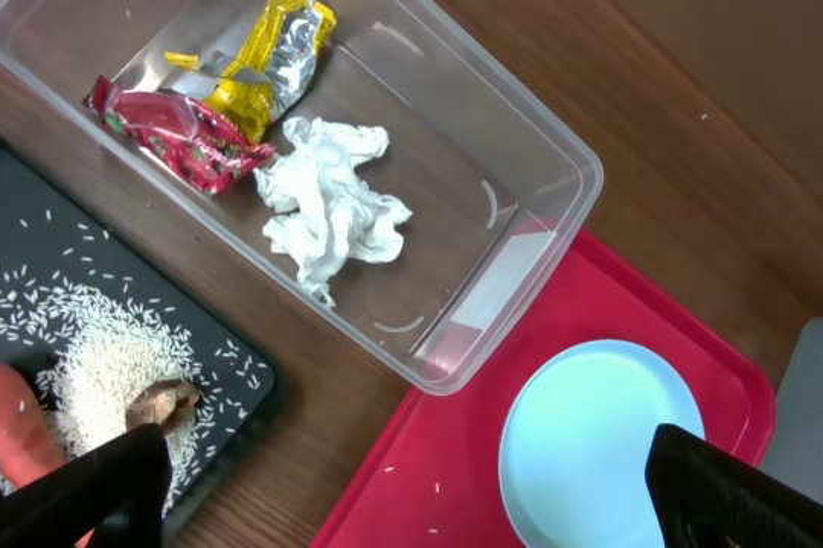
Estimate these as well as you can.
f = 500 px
**I need to line up with the red wrapper located at [176, 130]. How far sideways? Roughly is fine.**
It comes to 0.16 metres left.

**What's the forward offset of the yellow wrapper located at [272, 54] from the fingertips along the tool axis? Roughly is fine.**
Roughly 0.31 metres ahead of the tips.

**Along the approach direction, how far is the napkin located at [333, 206] past the fingertips? Roughly is fine.**
Estimated 0.24 metres.

**How far across, left or right, is the napkin located at [333, 206] from the jaws? Roughly is fine.**
Should be 0.05 metres left.

